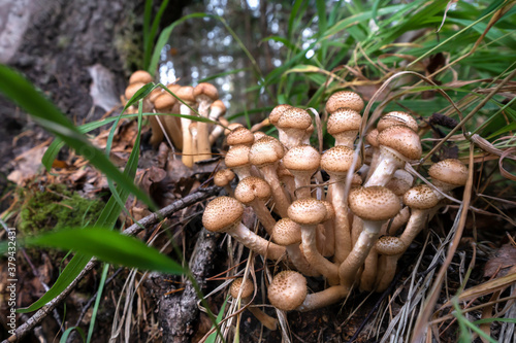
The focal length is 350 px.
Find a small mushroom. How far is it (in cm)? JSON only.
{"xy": [234, 227], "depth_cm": 20.4}
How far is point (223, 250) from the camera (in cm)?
25.3
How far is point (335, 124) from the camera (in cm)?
20.7
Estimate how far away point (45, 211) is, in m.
0.298
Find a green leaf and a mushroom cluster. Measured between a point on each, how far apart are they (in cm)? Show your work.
Green leaf: pixel (107, 247), depth ≈ 11.4 cm
Mushroom cluster: pixel (332, 212), depth ≈ 20.5 cm
Difference in the image plane ≈ 9.3 cm
Depth difference = 20.5 - 11.4 = 9.1 cm
Straight-line distance = sqrt(difference in the image plane^2 + depth difference^2) = sqrt(9.3^2 + 9.1^2) = 13.0 cm
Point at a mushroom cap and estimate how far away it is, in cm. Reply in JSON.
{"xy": [374, 203], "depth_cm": 16.7}
